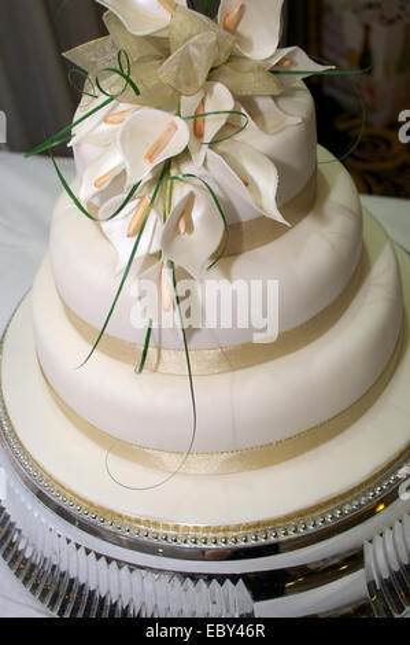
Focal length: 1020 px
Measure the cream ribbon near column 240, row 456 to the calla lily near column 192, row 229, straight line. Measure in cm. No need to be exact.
20cm.
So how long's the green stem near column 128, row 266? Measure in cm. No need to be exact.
15cm.
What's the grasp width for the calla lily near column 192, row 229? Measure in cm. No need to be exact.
4cm.
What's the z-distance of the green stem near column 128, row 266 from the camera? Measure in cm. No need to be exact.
72cm.
